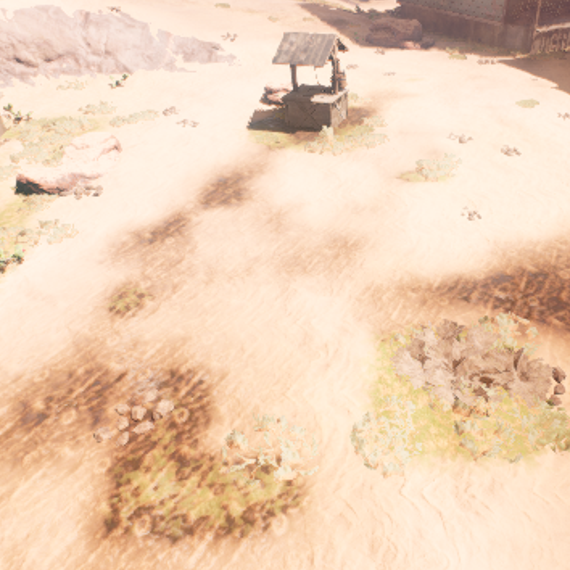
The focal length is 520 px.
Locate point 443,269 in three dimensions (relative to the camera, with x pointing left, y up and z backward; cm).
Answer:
(-270, 26, -838)

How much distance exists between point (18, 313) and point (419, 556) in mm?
7070

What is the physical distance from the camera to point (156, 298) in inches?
345

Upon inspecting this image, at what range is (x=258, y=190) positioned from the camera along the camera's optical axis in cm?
1168

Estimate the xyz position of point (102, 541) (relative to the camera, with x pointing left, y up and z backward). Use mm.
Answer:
(1765, -2556, -5465)

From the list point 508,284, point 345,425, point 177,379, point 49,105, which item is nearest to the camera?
point 345,425

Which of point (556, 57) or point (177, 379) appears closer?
point (177, 379)

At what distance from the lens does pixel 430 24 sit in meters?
25.0

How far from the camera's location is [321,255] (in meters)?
9.27

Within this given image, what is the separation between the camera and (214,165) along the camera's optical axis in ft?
42.7

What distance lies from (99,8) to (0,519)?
2053 centimetres

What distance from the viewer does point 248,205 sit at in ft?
36.6

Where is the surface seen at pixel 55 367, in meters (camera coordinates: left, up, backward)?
(3.08, -1.14, -7.64)

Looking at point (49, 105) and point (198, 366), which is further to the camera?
point (49, 105)

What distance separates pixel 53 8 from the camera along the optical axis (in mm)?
20882

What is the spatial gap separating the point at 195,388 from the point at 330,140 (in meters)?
8.57

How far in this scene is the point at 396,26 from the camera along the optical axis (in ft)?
73.4

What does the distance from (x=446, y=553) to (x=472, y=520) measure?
1.47ft

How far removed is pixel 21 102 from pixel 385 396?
57.3 feet

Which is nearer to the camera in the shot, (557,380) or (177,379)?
(557,380)

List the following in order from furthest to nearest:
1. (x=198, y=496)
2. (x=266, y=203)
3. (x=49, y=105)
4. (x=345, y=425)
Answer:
(x=49, y=105)
(x=266, y=203)
(x=345, y=425)
(x=198, y=496)

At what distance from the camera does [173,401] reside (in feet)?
22.6

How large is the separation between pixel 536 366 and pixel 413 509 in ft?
7.98
